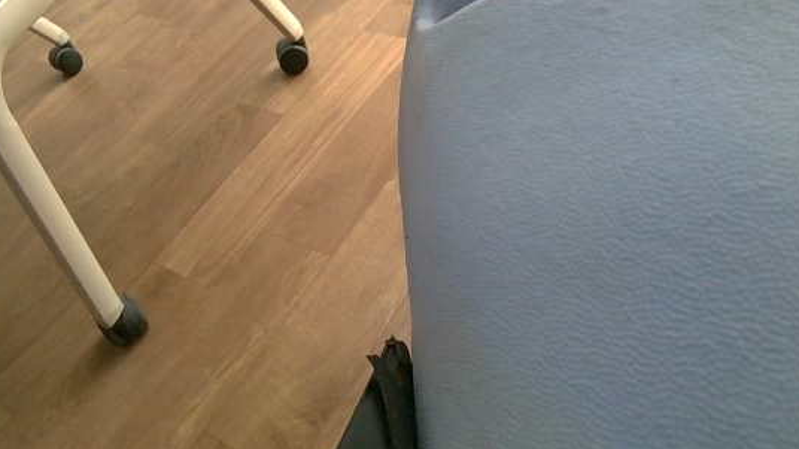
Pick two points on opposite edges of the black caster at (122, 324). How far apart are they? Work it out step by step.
Actual size ~ 4.9 cm
Opposite edges: (108, 339), (140, 308)
Apparent size = sqrt((140 - 108)**2 + (339 - 308)**2) = 45 px
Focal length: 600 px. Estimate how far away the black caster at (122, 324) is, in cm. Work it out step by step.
Distance = focal length * actual size / apparent size = 600 * 4.9 / 45 = 65.3 cm
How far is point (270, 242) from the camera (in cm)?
75.4
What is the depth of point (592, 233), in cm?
6.2
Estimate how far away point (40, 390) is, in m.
0.691
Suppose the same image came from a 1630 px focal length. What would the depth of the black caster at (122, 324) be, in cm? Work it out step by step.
Distance = focal length * actual size / apparent size = 1630 * 4.9 / 45 = 177.5 cm
